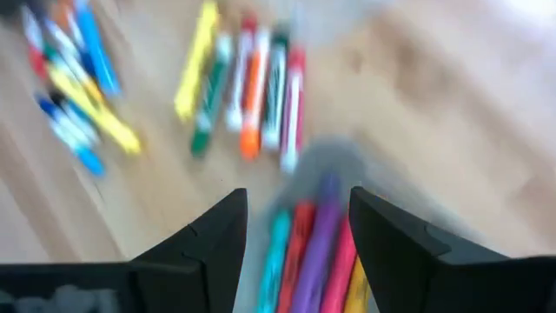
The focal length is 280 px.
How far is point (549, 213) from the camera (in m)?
0.231
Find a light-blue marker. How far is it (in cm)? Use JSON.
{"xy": [269, 291], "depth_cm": 23.8}
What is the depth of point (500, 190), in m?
0.240
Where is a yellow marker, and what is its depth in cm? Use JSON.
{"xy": [64, 81], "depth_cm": 30.2}
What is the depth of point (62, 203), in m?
0.304
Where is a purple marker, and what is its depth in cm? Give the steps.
Position in the image: (307, 294)
Opposite edges: (309, 243), (331, 248)
Span in pixels = sqrt((331 - 309)^2 + (248 - 243)^2) = 23 px
Physical span: about 2.0 cm
Distance = focal length * physical span / span in pixels = 280 * 2.0 / 23 = 24.3 cm
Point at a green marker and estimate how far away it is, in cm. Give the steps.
Position in the image: (215, 81)
Opposite edges: (196, 156), (227, 34)
Span in pixels = sqrt((227 - 196)^2 + (156 - 34)^2) = 126 px
Physical span: about 13.0 cm
Distance = focal length * physical span / span in pixels = 280 * 13.0 / 126 = 28.9 cm
